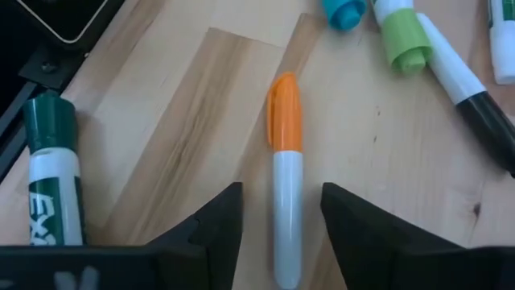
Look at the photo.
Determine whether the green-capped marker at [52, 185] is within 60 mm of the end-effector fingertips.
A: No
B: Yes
A: No
